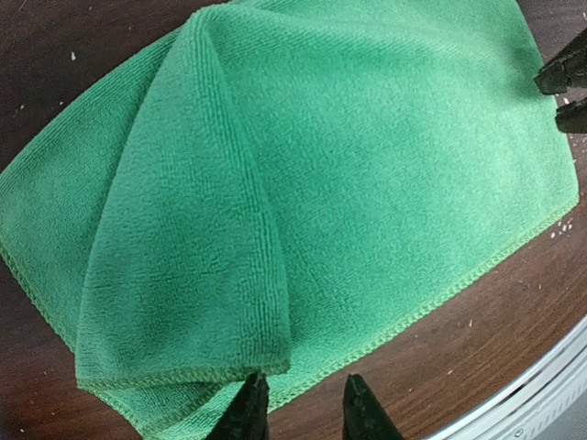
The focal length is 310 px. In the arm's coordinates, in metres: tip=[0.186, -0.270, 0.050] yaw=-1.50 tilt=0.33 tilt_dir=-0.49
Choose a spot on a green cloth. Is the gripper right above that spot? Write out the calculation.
Green cloth: at (292, 176)
Going straight down, the gripper lands at: (292, 349)
Offset right in the image ≈ 0.000 m
Offset up in the image ≈ 0.069 m
Image right, in the arm's axes = (cos(yaw), sin(yaw)) = (cos(-1.50), sin(-1.50)) = (0.071, -0.997)
Image up, in the arm's axes = (-sin(yaw), cos(yaw)) = (0.997, 0.071)
Move = offset right · image right + offset up · image up = 0.000 · (0.071, -0.997) + 0.069 · (0.997, 0.071) = (0.069, 0.005) m
Target = tip + move = (0.186, -0.270) + (0.069, 0.005) = (0.255, -0.265) m
Distance to move = √(0.069² + 0.005²) = 0.069 m
Lined up (within 0.02 m)? 0.069 ≥ 0.02, so no
